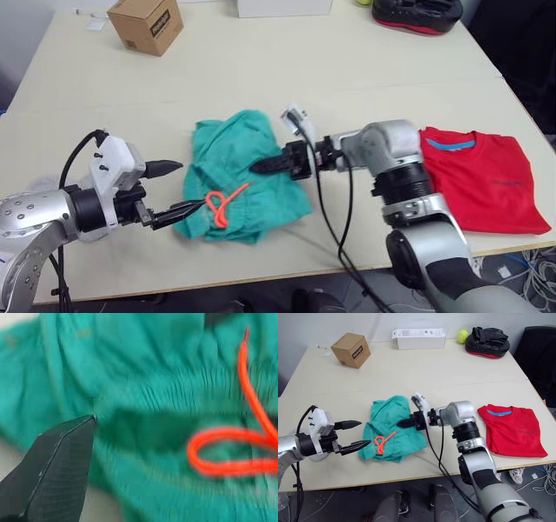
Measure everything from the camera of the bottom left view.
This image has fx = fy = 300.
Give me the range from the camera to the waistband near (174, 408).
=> 14.6 cm
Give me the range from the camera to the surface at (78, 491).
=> 8.5 cm
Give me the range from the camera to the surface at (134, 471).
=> 13.8 cm
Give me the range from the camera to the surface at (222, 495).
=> 13.3 cm
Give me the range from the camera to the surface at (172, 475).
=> 14.0 cm
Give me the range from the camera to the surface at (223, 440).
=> 14.9 cm
